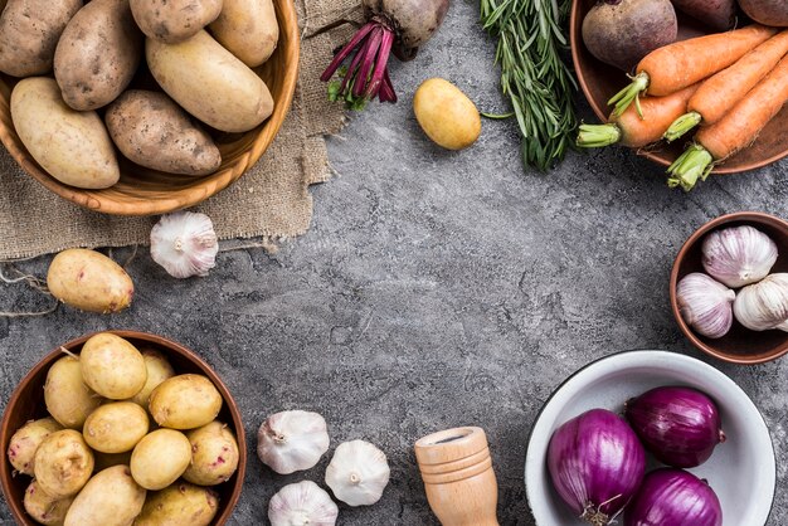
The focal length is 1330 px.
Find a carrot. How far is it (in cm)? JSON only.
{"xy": [687, 63], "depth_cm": 98.3}
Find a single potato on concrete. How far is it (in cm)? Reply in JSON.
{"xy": [446, 115], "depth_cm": 100.4}
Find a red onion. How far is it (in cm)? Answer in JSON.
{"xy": [676, 424], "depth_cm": 95.7}
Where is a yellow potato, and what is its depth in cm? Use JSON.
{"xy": [210, 82], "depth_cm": 91.7}
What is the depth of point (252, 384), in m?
1.031
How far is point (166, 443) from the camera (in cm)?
89.4
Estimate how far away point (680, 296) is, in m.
0.994
